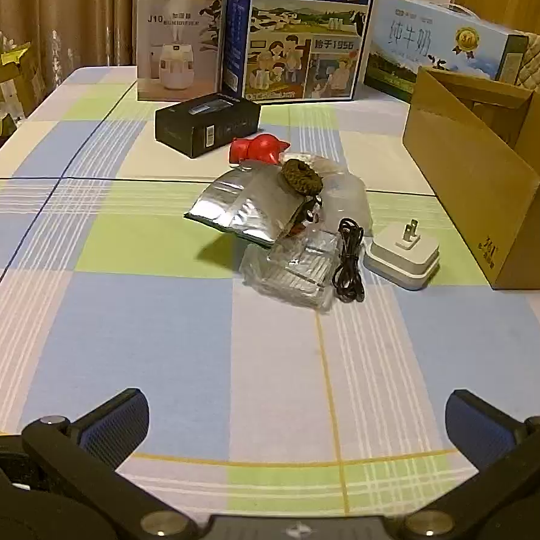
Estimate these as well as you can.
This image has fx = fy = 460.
### If the arm must approach the white plug adapter from the side without crossing over the silver foil pouch in the image, should it come from the left or right?
Right.

### Does a tool sliding straight from the silver foil pouch to the white plug adapter move toward the image's right edge?
Yes.

